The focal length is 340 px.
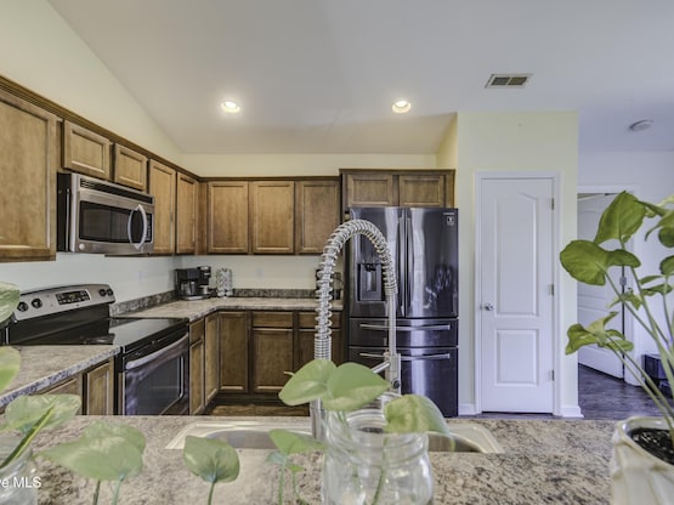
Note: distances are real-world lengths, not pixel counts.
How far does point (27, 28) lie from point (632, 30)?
13.1 feet

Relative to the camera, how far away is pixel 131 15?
2359 millimetres

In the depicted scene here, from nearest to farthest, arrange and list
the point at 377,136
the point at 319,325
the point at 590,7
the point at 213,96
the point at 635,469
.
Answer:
the point at 635,469
the point at 319,325
the point at 590,7
the point at 213,96
the point at 377,136

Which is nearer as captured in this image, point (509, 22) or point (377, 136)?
point (509, 22)

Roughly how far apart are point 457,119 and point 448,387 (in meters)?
2.42

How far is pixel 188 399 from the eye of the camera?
8.79 feet

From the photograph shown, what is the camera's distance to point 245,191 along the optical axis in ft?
12.1

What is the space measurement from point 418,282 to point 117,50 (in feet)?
10.0

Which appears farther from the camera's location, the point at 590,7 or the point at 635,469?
the point at 590,7

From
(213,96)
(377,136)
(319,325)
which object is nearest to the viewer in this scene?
(319,325)

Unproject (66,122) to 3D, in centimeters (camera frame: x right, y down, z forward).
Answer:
(-156, -75, 191)

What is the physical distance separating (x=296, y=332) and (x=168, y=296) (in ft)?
4.85

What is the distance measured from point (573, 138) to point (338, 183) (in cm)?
221

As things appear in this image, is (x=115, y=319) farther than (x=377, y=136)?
No

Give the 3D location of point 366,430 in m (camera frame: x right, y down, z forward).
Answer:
(0.04, 0.28, 0.54)

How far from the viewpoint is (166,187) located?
3.02 meters

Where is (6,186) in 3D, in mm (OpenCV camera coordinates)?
(-1557, -312, 1559)

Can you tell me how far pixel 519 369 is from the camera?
3199 millimetres

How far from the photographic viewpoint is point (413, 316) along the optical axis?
297 cm

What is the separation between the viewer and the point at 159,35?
2.53 m

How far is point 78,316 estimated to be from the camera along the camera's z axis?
2312mm

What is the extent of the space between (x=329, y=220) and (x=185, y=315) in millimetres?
1714

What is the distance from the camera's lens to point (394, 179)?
3.44m
